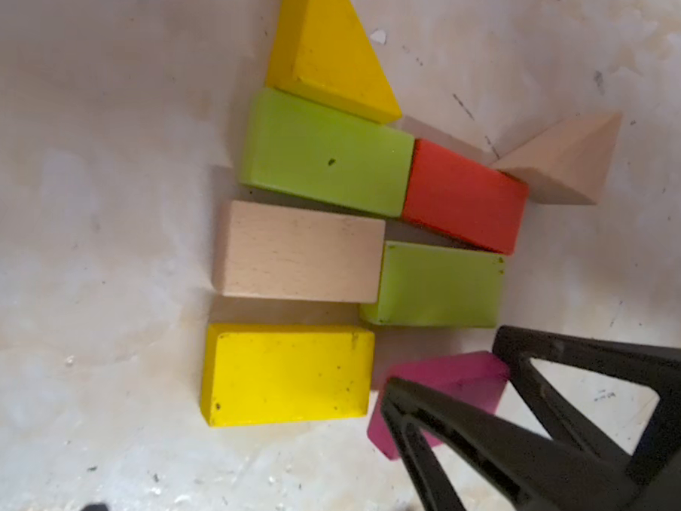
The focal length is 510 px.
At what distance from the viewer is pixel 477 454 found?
5.76 inches

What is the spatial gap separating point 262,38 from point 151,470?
0.144m

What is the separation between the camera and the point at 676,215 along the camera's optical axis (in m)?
0.293

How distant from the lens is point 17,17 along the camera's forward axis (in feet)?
0.459

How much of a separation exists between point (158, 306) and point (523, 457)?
11.7 cm

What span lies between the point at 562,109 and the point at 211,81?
6.57 inches

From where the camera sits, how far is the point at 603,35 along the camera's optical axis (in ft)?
0.832

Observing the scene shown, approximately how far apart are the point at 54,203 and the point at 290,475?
12.4cm

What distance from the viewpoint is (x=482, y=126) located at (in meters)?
0.224

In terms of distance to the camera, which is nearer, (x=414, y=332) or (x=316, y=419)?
(x=316, y=419)

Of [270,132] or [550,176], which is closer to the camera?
[270,132]

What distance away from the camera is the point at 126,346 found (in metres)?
0.163

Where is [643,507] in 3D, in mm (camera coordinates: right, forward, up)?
(69, 122, -54)

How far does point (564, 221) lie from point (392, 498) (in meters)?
0.145

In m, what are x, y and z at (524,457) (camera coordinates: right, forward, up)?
(0.047, 0.135, -0.049)

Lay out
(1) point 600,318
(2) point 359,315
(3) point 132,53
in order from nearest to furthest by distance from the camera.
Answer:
(3) point 132,53 < (2) point 359,315 < (1) point 600,318

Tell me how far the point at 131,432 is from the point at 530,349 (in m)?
0.153

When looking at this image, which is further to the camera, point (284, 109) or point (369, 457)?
point (369, 457)

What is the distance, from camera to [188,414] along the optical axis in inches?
6.87

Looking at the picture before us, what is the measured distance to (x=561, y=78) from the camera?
24.3cm

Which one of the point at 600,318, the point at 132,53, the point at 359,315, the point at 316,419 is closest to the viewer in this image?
the point at 132,53

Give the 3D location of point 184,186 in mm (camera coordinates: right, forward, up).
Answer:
(-52, 167, 22)

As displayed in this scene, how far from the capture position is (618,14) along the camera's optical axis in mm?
257
